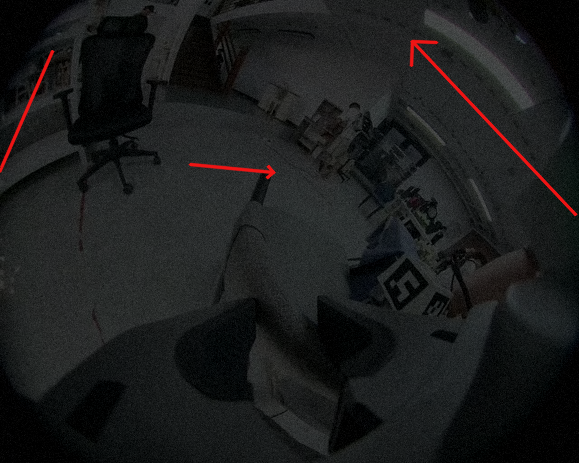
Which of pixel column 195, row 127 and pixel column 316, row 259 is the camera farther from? Pixel column 195, row 127.
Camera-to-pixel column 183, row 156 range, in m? 0.97 metres.
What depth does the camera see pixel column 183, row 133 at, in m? 1.16 metres.
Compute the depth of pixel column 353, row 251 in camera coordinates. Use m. 1.53 metres.
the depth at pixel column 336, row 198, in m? 2.23 metres.
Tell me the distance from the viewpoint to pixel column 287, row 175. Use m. 1.74 metres.
